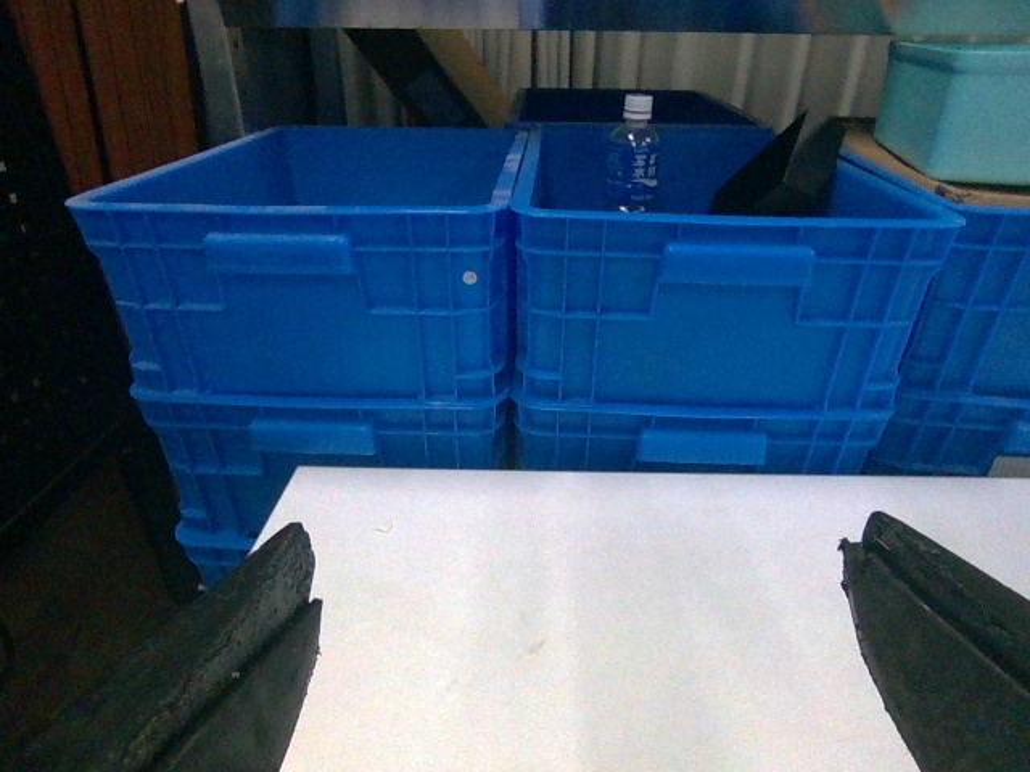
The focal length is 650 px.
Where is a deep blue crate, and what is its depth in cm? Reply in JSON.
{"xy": [678, 304], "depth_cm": 47.6}
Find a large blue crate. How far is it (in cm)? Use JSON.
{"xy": [599, 438], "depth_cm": 54.1}
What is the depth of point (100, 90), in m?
0.758
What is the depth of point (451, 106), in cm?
123.0
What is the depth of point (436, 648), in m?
0.385
